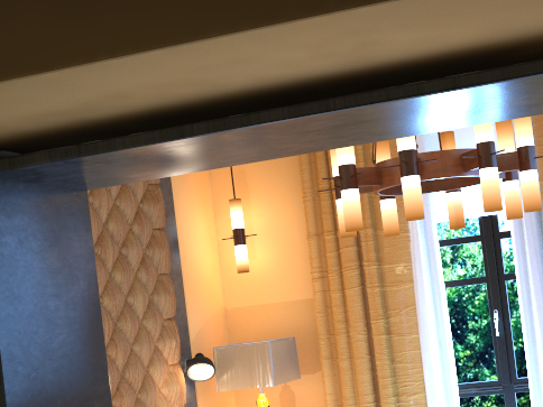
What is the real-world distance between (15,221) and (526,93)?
163cm

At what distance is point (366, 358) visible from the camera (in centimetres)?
679

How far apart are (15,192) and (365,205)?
12.8 ft

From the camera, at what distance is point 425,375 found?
21.9 feet

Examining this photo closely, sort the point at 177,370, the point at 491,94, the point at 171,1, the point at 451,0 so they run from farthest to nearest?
1. the point at 177,370
2. the point at 491,94
3. the point at 171,1
4. the point at 451,0

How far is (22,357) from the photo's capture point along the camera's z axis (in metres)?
3.15

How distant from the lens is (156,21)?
7.50 feet

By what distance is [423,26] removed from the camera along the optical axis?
2.29 m

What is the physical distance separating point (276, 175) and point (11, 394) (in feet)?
14.5

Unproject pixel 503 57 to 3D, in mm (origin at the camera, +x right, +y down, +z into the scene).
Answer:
(620, -391, 2661)

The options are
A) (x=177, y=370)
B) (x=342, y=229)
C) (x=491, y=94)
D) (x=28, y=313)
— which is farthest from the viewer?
(x=177, y=370)

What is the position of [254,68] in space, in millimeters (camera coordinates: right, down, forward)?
(-40, -332, 2531)

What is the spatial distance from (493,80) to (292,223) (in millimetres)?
4787

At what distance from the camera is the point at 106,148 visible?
9.69 ft

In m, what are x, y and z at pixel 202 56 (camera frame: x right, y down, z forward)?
(-0.16, -0.34, 2.37)

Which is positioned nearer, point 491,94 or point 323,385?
point 491,94

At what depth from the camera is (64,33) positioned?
7.79 feet

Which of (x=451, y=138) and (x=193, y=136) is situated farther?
(x=451, y=138)

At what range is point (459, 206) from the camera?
5373 millimetres

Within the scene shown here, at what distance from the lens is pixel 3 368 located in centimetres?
306

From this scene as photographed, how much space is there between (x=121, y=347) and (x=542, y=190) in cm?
288

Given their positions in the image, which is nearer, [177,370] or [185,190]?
[177,370]

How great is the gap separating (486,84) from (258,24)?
68cm
